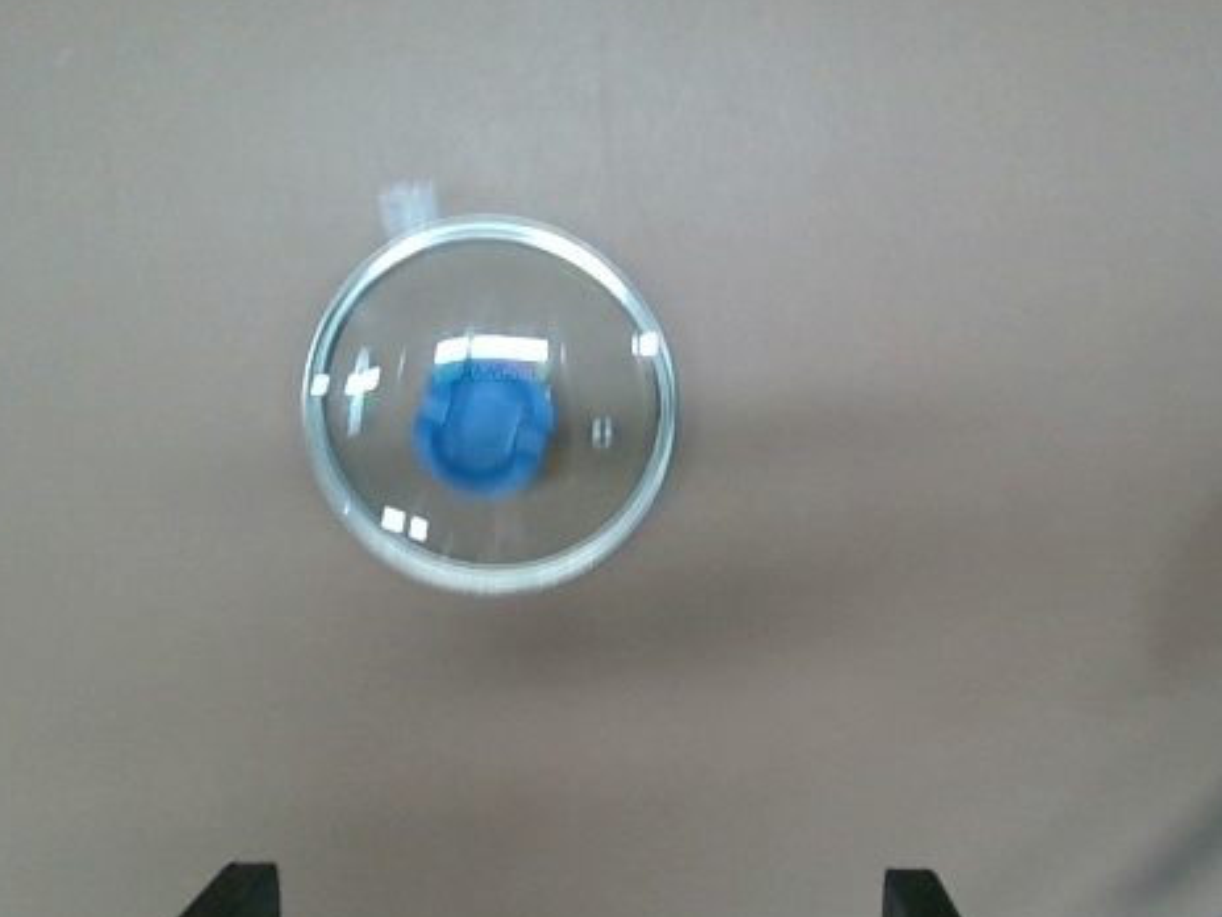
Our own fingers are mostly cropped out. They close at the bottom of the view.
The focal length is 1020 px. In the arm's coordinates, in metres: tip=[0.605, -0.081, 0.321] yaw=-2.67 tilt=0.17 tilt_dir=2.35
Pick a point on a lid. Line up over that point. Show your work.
Lid: pixel (488, 404)
Going straight down, the gripper lands at: (592, 460)
Offset right in the picture ≈ -0.044 m
Offset up in the picture ≈ 0.036 m
Picture right, in the arm's axes = (cos(yaw), sin(yaw)) = (cos(-2.67), sin(-2.67)) = (-0.891, -0.454)
Picture up, in the arm's axes = (-sin(yaw), cos(yaw)) = (0.454, -0.891)
Move = offset right × picture right + offset up × picture up = -0.044 × (-0.891, -0.454) + 0.036 × (0.454, -0.891) = (0.056, -0.012) m
New position = tip + move = (0.605, -0.081) + (0.056, -0.012) = (0.661, -0.093) m
Length of the move = √(0.056² + (-0.012)²) = 0.057 m
Lined up before the move (within 0.02 m)? 0.057 ≥ 0.02, so no
